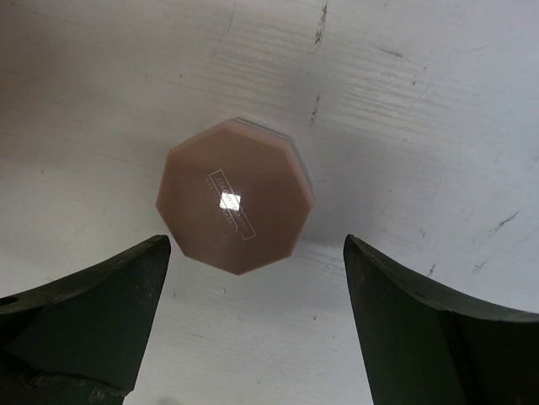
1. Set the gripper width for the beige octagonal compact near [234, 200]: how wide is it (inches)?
Approx. 2.5 inches
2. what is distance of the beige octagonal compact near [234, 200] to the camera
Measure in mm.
Approx. 137 millimeters
